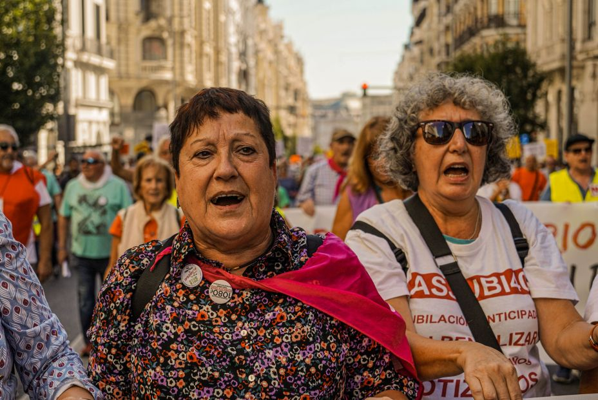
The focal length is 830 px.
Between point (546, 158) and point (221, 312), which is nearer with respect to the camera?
point (221, 312)

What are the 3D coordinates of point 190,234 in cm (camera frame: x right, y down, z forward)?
(-34, 11, 265)

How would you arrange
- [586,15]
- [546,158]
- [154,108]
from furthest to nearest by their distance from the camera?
[154,108] > [586,15] > [546,158]

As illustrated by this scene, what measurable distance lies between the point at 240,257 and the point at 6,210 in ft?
16.5

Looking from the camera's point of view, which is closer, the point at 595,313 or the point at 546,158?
the point at 595,313

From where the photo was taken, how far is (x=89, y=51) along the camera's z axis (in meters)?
45.2

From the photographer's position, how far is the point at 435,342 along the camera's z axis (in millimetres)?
2744

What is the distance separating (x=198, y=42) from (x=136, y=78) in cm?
949

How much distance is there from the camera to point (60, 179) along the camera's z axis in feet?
61.6

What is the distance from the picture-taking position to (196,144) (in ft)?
8.50

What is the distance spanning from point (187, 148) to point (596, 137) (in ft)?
106

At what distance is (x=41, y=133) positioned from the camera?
36.5 metres

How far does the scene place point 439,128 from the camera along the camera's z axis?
336 cm

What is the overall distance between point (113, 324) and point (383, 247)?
1.10 meters

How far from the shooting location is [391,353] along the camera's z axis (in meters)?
2.64

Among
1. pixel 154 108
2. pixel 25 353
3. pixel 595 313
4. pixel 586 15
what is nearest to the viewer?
pixel 25 353

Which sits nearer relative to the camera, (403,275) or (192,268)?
(192,268)

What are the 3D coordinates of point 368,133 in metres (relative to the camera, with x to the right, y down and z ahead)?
(0.48, -0.47, 5.82)

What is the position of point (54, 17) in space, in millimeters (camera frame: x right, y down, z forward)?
(-7459, -5582, 25438)

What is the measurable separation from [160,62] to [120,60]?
116 inches

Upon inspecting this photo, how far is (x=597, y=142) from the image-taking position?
3222 centimetres

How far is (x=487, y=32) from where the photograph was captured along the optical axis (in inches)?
1956

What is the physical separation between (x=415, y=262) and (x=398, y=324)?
20.6 inches
